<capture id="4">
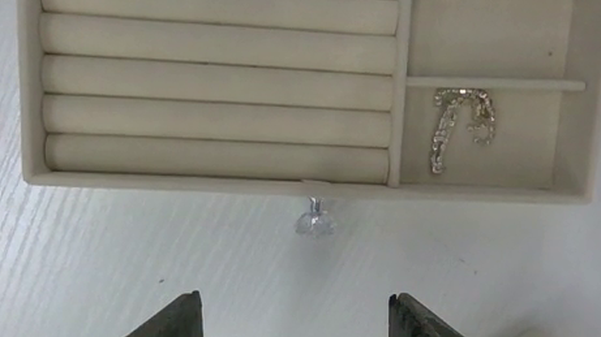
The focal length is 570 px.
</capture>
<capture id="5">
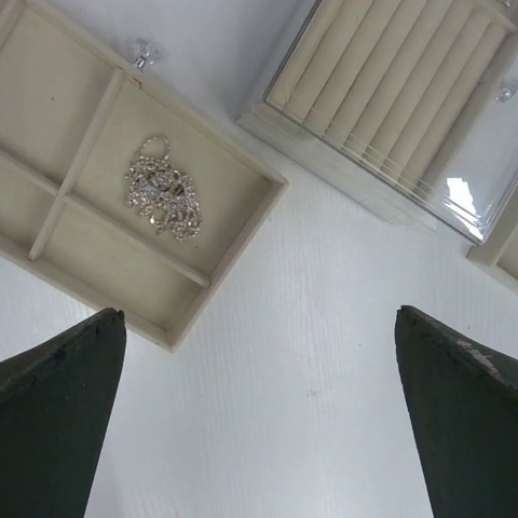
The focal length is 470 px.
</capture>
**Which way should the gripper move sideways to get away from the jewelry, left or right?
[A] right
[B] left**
A

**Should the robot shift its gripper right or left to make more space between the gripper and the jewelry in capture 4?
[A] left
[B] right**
A

